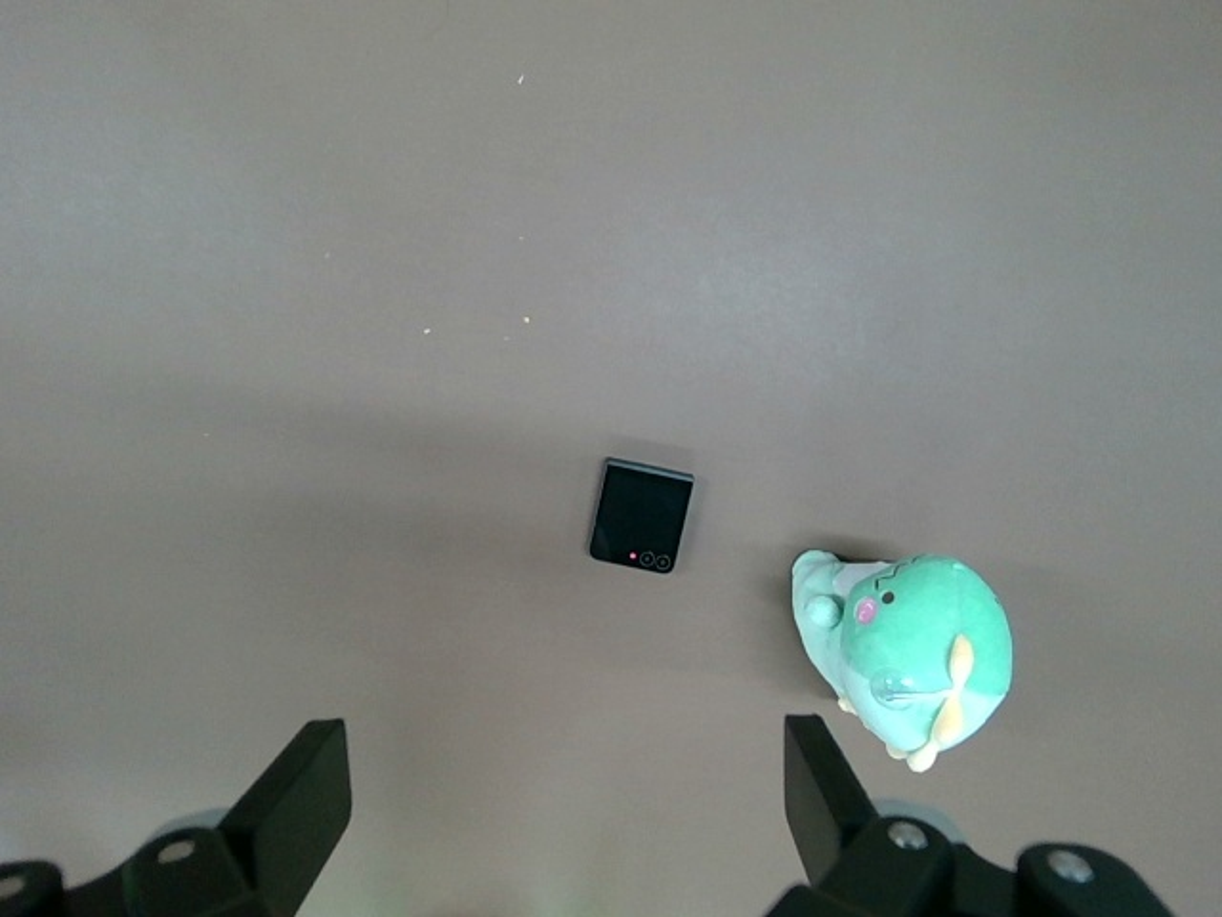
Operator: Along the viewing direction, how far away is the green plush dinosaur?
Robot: I'd say 0.438 m.
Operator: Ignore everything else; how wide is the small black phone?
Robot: About 0.070 m across.
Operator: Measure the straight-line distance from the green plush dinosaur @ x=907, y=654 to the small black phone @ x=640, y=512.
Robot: They're about 0.230 m apart.
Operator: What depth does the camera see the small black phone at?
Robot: Roughly 0.592 m from the viewpoint.
